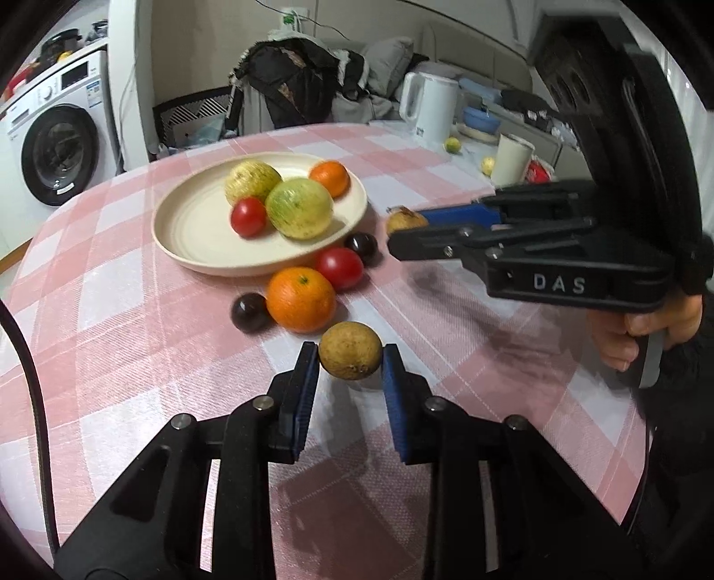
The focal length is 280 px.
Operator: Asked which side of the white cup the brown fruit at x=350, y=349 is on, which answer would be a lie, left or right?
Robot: right
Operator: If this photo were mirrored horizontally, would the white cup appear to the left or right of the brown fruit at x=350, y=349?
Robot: left
